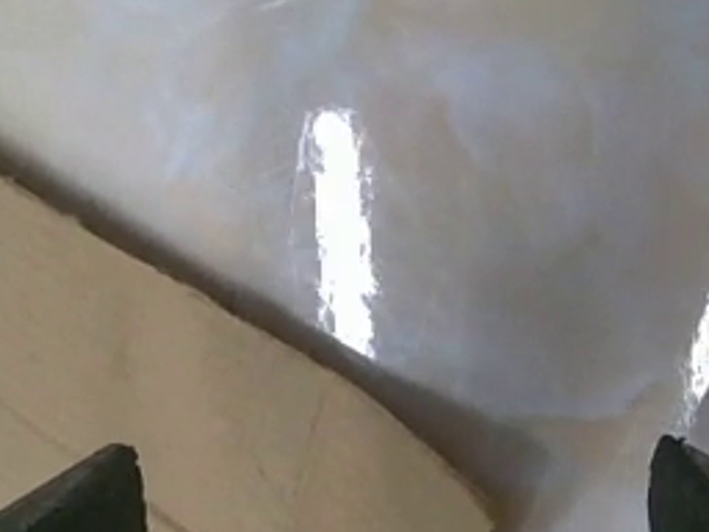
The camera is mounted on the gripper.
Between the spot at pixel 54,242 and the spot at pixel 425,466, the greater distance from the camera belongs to the spot at pixel 54,242.
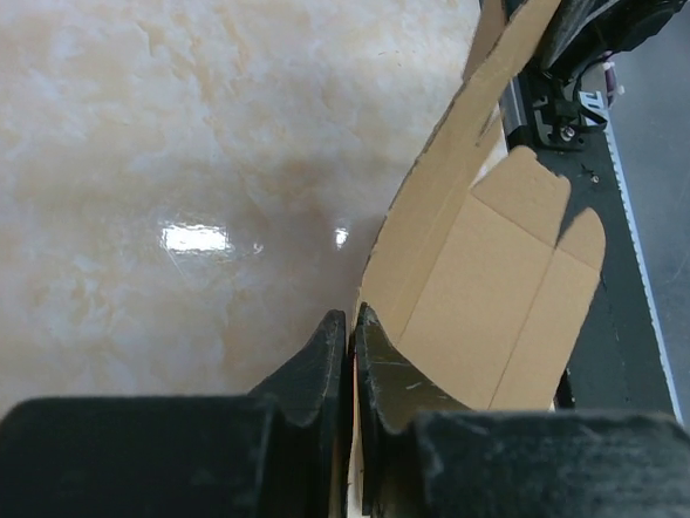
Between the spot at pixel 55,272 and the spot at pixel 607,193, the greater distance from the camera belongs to the spot at pixel 607,193.
